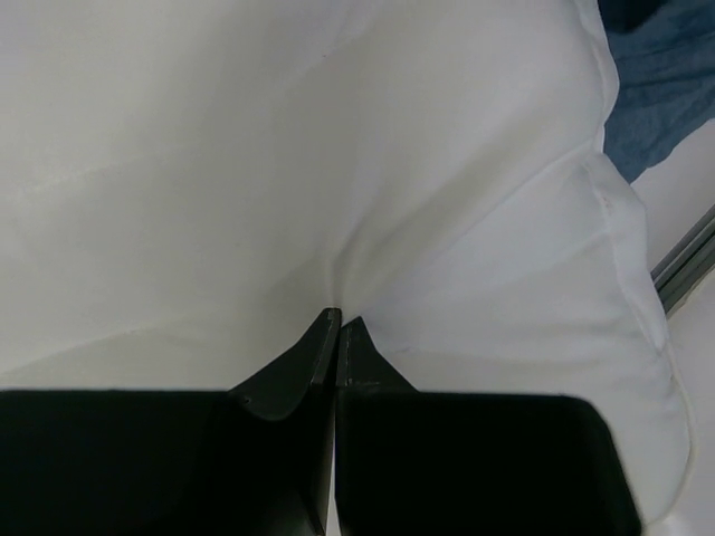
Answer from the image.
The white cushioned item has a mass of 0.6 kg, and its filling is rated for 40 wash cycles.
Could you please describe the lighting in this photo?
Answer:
Dim and soft, with gentle shadows
Taking depth into account, what's the distance between the spot at <588, 143> and the spot at <454, 79>, in millimeters? Number only.
Answer:
54
From the camera, how far is the spot at <454, 79>, in millimeters? Number only.
Answer:
149
Give me the depth of the pillow seen at <336, 145>. (Unit: millimeters) Number only.
Answer:
160
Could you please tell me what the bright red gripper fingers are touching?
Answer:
The gripper fingers are actually black, and they are touching soft white fabric.
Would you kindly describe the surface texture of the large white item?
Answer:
Smooth fabric with soft creases
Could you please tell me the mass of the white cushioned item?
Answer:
The white cushioned item has a mass of 0.6 kg.
